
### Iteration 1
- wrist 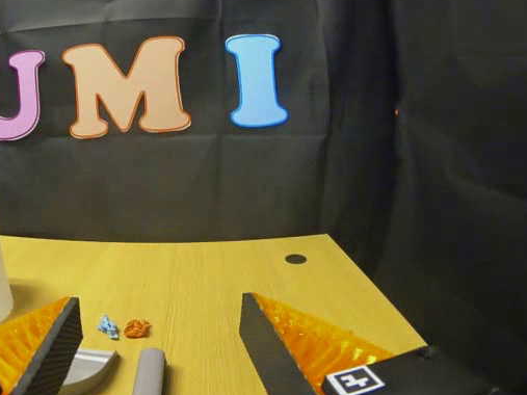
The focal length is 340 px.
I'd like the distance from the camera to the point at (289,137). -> 944 millimeters
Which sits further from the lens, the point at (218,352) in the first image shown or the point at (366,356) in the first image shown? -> the point at (218,352) in the first image shown

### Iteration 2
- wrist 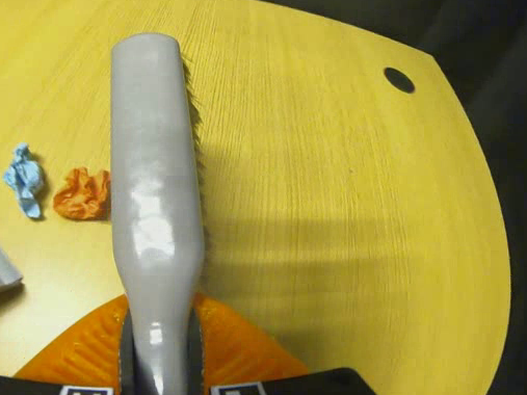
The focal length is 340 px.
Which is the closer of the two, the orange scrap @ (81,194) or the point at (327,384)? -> the point at (327,384)
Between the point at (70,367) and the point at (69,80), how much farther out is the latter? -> 175 millimeters
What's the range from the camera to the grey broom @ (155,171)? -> 118 millimeters

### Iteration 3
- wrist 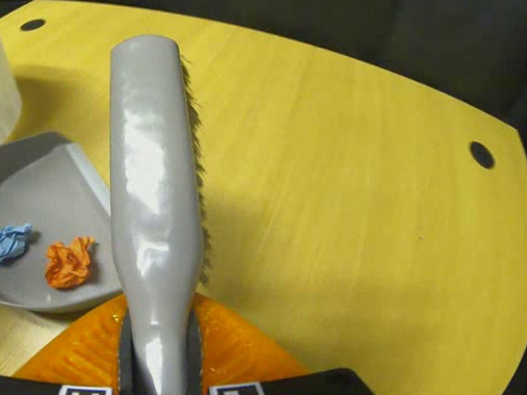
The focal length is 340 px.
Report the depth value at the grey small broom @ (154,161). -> 116 millimeters
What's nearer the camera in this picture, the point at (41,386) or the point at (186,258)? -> the point at (41,386)
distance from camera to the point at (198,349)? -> 95 millimeters
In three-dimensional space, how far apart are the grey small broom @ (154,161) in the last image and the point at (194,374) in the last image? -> 82 millimeters
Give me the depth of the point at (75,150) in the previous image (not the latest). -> 219 millimeters

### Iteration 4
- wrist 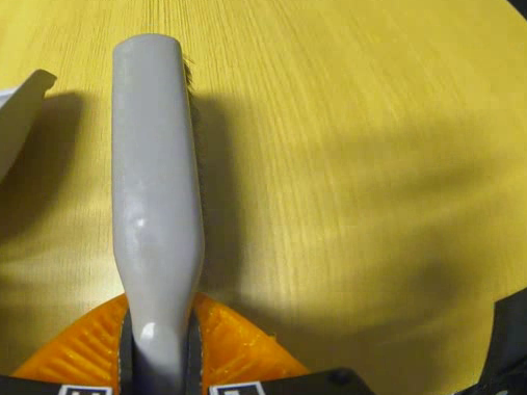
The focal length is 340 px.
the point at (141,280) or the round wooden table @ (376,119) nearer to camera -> the point at (141,280)
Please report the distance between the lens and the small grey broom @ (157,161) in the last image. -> 115 millimeters
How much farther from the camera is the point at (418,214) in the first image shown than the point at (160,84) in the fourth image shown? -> 825 millimeters
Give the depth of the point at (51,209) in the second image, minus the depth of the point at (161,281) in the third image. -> 90 millimeters
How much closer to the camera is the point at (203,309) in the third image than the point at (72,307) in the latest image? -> 28 millimeters
